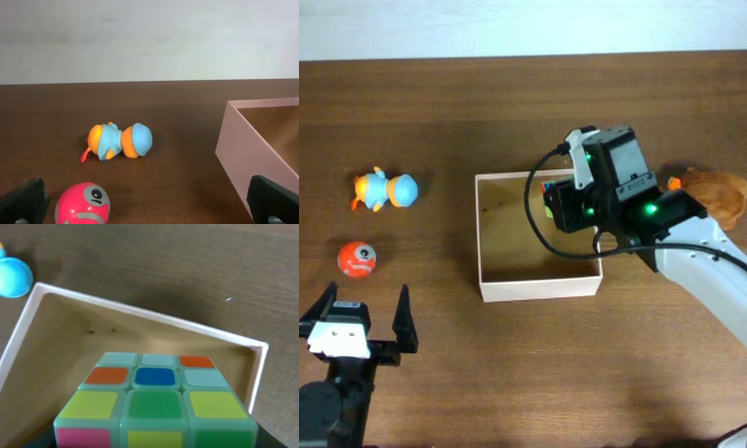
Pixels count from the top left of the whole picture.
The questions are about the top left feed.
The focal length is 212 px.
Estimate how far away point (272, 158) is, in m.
0.22
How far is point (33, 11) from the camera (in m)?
0.51
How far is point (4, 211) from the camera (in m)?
0.07
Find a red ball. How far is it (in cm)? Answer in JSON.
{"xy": [82, 205], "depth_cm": 21.3}
